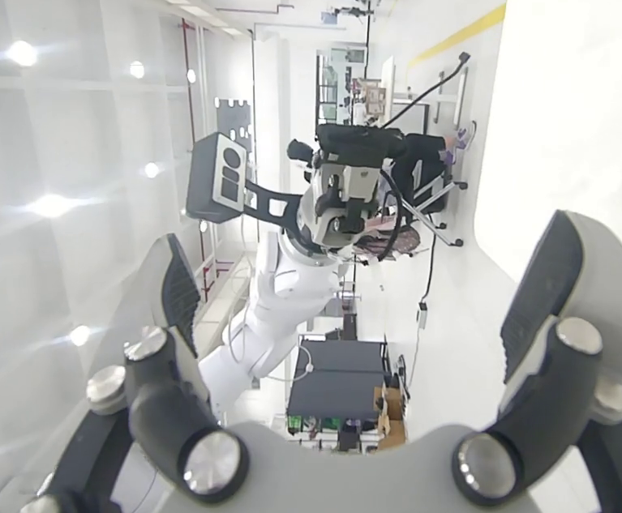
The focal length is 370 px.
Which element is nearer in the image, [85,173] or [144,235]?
[85,173]

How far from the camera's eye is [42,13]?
4653 millimetres

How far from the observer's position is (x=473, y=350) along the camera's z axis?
2427 millimetres

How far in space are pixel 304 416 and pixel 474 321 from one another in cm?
259.0

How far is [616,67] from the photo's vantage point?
0.298 m

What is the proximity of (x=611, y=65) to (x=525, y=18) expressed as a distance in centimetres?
22.1

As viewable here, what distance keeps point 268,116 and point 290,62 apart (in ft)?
3.796

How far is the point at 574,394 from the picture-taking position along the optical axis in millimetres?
65

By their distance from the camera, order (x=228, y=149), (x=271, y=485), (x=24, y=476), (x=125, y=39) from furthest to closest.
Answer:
(x=125, y=39), (x=24, y=476), (x=228, y=149), (x=271, y=485)

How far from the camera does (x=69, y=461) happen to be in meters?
0.082

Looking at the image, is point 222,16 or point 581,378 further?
point 222,16

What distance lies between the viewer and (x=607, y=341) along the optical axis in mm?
73

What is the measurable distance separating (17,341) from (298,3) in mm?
6836

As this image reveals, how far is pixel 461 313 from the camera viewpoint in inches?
103.78

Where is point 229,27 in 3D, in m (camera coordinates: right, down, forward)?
(-1.590, -4.527, 6.785)

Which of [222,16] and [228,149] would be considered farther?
[222,16]

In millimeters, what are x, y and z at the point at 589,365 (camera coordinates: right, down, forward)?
(54, 21, 67)

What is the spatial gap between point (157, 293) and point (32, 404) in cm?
618.9

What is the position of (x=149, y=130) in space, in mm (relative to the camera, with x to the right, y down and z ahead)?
(-2766, -2258, 6436)

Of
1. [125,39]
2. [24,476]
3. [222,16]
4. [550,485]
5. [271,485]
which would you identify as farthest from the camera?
[222,16]

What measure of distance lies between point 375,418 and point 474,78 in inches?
140.30

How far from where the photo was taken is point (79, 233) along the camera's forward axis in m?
5.425

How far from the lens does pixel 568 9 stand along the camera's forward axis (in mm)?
362
